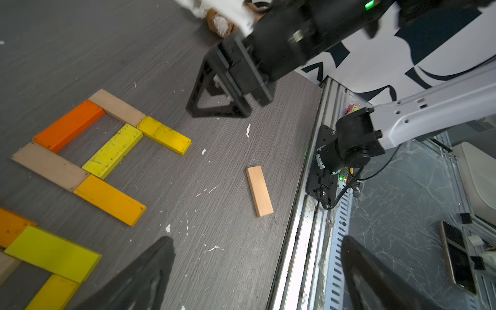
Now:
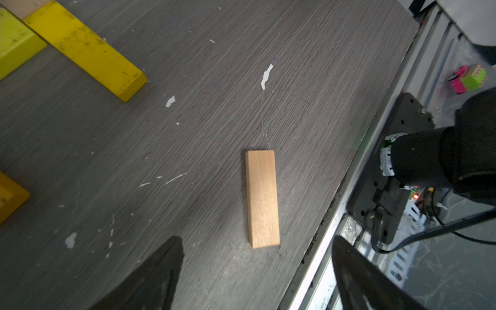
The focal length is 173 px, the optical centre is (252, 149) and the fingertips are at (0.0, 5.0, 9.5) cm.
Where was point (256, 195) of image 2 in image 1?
[256, 190]
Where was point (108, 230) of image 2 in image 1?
[185, 220]
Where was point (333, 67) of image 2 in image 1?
[281, 119]
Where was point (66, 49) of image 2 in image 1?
[156, 135]
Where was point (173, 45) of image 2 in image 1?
[200, 124]
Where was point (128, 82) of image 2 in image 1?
[185, 145]
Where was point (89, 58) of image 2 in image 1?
[166, 138]
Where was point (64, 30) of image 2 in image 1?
[154, 127]
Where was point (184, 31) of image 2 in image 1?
[203, 117]
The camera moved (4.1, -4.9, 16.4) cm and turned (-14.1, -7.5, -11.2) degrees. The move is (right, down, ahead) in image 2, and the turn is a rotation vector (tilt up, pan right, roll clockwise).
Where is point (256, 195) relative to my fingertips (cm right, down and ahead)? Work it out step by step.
Same point in image 1: (256, 190)
Lens distortion: small
Corrected for the turn = (256, 190) rotated by (14.1, 7.5, 11.2) degrees = (275, 149)
Shift in y = 149 - 195 = -46 px
Pixels from centre = 149 - 149 = 0 px
Depth = (focal length * move down - pixels from centre * move ahead) / shift = (173 * (-4.9) - 0 * 16.4) / (-46) = (-847.7 - 0) / (-46) = -847.7 / (-46) = 18.4 cm
Right of the camera ~ 0.5 cm
Down from the camera ~ 4.6 cm
Offset = (right, down, depth) - fingertips = (0.5, 4.6, 18.4) - (0.0, 5.0, 9.5) = (0.5, -0.4, 8.9) cm
Is that point where the fingertips would close? no
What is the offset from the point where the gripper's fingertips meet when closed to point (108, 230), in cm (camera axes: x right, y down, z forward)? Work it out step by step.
Same point in image 1: (185, 220)
Lens distortion: small
Corrected for the turn = (185, 220) rotated by (14.1, 7.5, 11.2) degrees = (206, 162)
Shift in x = 206 - 108 = 98 px
Pixels from centre = 206 - 252 = -46 px
Depth = (focal length * move right - pixels from centre * move ahead) / shift = (173 * 4.1 - (-46) * 16.4) / 98 = (709.3 - (-754.4)) / 98 = 1463.7 / 98 = 14.9 cm
Right of the camera ~ -12.5 cm
Down from the camera ~ 6.5 cm
Offset = (right, down, depth) - fingertips = (-12.5, 6.5, 14.9) - (0.0, 5.0, 9.5) = (-12.5, 1.5, 5.4) cm
Is that point where the fingertips would close? no
